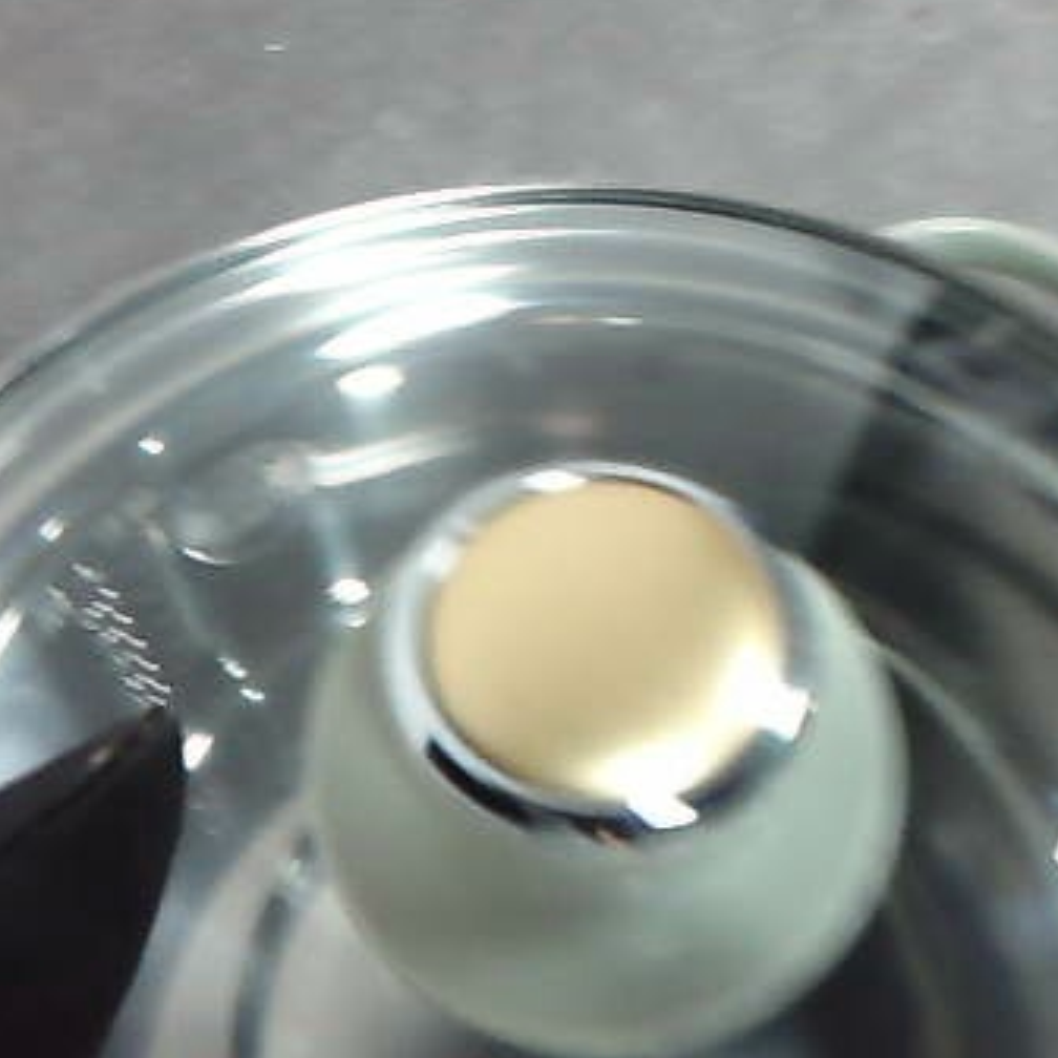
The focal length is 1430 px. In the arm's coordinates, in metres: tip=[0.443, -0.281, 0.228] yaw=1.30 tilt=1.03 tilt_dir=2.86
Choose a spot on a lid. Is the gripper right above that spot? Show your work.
Lid: pixel (206, 489)
Going straight down, the gripper lands at: (663, 856)
Gap right in the image: about -0.077 m
Gap up in the image: about 0.087 m
Image right, in the arm's axes = (cos(yaw), sin(yaw)) = (cos(1.30), sin(1.30)) = (0.267, 0.964)
Image up, in the arm's axes = (-sin(yaw), cos(yaw)) = (-0.964, 0.267)
Move = gap right * image right + gap up * image up = -0.077 * (0.267, 0.964) + 0.087 * (-0.964, 0.267) = (-0.104, -0.051) m
New position = tip + move = (0.443, -0.281) + (-0.104, -0.051) = (0.339, -0.332) m
Distance to move = sqrt((-0.104)^2 + (-0.051)^2) = 0.116 m
Lined up (within 0.02 m)? 0.116 >= 0.02, so no
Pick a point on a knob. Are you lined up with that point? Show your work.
Knob: pixel (612, 757)
Going straight down, the gripper lands at: (663, 856)
Gap right in the image: about -0.006 m
Gap up in the image: about 0.009 m
Image right, in the arm's axes = (cos(yaw), sin(yaw)) = (cos(1.30), sin(1.30)) = (0.267, 0.964)
Image up, in the arm's axes = (-sin(yaw), cos(yaw)) = (-0.964, 0.267)
Move = gap right * image right + gap up * image up = -0.006 * (0.267, 0.964) + 0.009 * (-0.964, 0.267) = (-0.010, -0.003) m
New position = tip + move = (0.443, -0.281) + (-0.010, -0.003) = (0.433, -0.284) m
Distance to move = sqrt((-0.010)^2 + (-0.003)^2) = 0.010 m
Lined up (within 0.02 m)? 0.010 < 0.02, so yes
